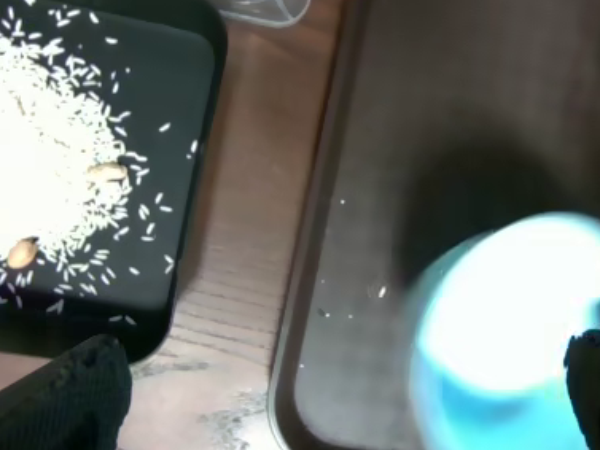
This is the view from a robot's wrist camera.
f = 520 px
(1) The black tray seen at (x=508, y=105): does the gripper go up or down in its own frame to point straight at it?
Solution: In the gripper's own frame, the vertical direction toward the black tray seen at (x=508, y=105) is down.
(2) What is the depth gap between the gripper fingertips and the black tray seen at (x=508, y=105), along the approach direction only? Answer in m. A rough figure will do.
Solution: About 0.24 m.
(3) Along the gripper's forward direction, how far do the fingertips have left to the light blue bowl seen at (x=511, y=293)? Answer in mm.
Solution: Approx. 144 mm.
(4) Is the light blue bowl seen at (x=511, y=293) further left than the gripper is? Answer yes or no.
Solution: no
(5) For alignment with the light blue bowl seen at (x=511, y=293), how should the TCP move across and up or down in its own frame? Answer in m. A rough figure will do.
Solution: It's 0.09 m to the right and 0.10 m down.
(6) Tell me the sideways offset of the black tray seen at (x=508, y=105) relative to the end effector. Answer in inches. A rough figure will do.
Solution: 4 in to the right, approximately.
